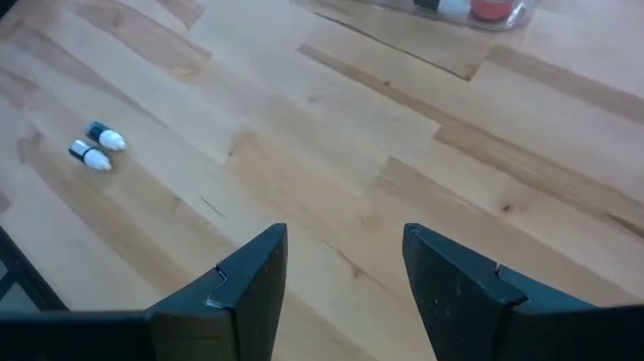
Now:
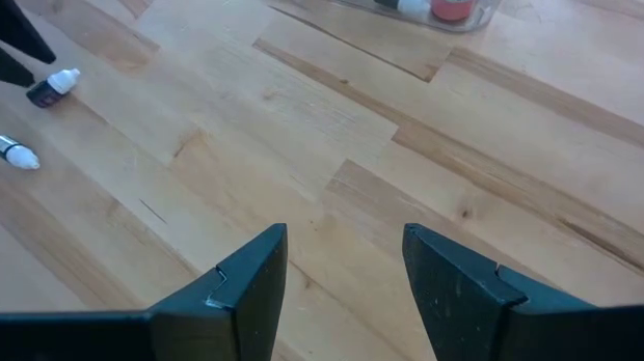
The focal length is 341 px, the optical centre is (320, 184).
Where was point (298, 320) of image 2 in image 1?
[348, 306]
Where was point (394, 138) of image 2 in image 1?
[436, 136]
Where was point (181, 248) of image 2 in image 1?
[238, 240]
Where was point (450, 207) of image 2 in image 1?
[491, 202]
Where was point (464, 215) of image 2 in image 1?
[506, 209]
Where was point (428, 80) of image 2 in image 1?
[468, 79]
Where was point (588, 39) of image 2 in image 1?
[636, 32]
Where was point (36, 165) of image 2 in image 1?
[108, 166]
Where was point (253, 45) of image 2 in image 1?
[298, 49]
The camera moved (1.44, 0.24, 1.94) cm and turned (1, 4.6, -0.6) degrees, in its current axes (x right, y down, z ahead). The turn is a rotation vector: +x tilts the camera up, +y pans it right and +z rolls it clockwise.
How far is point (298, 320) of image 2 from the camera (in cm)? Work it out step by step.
In image 1: (348, 306)
Lens distortion: small
Corrected for the turn = (348, 306) rotated by (-1, -4.6, 0.6) degrees = (319, 312)
Shift in x = 319 - 298 = 21 px
Pixels from centre = 319 - 320 = -1 px
Depth = (focal length * move right - pixels from centre * move ahead) / shift = (341 * 1.44 - (-1) * 1.94) / 21 = (491.04 - (-1.94)) / 21 = 492.98 / 21 = 23.5 cm
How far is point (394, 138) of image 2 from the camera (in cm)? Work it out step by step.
In image 1: (436, 136)
Lens distortion: small
Corrected for the turn = (436, 136) rotated by (-1, -4.6, 0.6) degrees = (406, 144)
Shift in x = 406 - 394 = 12 px
Pixels from centre = 406 - 320 = 86 px
Depth = (focal length * move right - pixels from centre * move ahead) / shift = (341 * 1.44 - 86 * 1.94) / 12 = (491.04 - 166.84) / 12 = 324.2 / 12 = 27.0 cm
